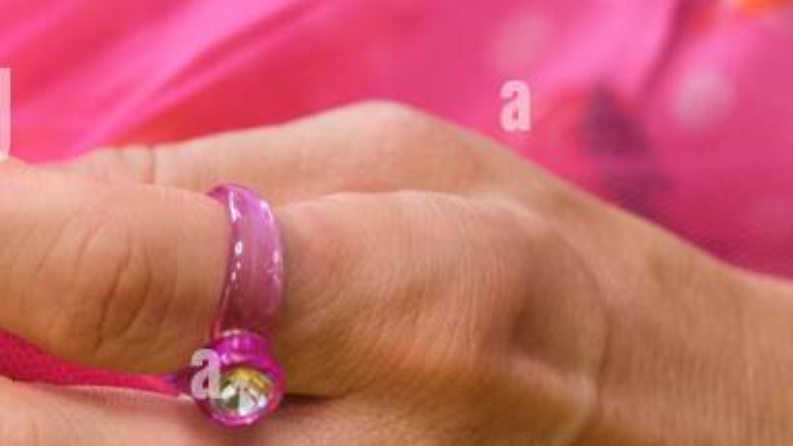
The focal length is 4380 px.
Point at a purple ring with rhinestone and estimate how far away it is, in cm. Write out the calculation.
Location: (246, 312)
Endpoints: (240, 426), (250, 184)
Apparent size = √((250 - 240)² + (426 - 184)²) = 242 px
Physical size ≈ 2.6 cm
Depth = focal length · physical size / apparent size = 4380 · 2.6 / 242 = 47.1 cm
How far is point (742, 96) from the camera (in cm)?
53.2
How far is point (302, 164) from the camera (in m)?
0.485
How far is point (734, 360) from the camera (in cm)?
50.7
